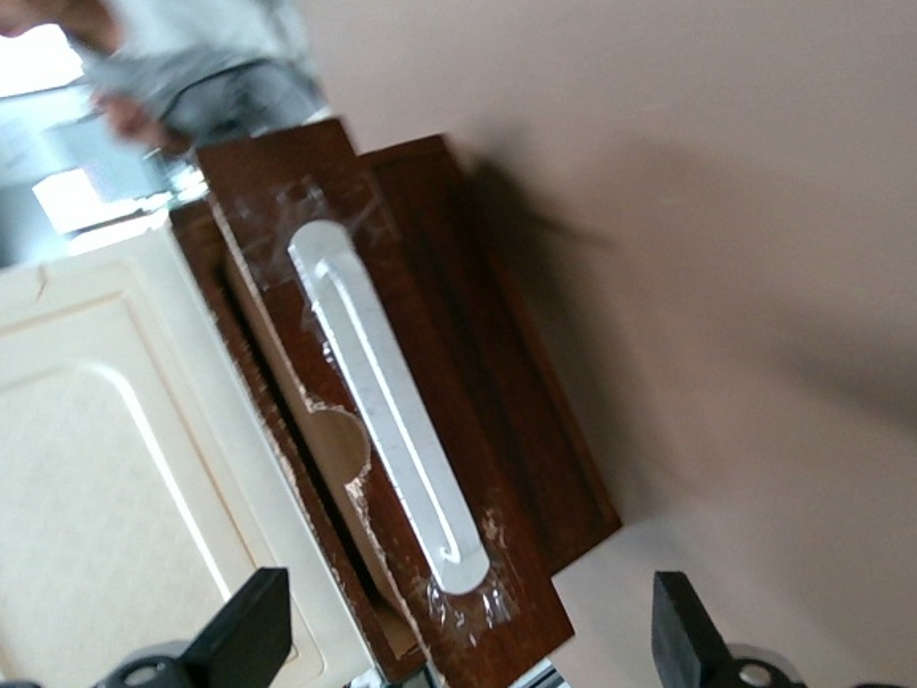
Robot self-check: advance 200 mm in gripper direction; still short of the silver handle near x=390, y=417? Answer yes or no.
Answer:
no
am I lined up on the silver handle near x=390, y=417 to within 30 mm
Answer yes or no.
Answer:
no
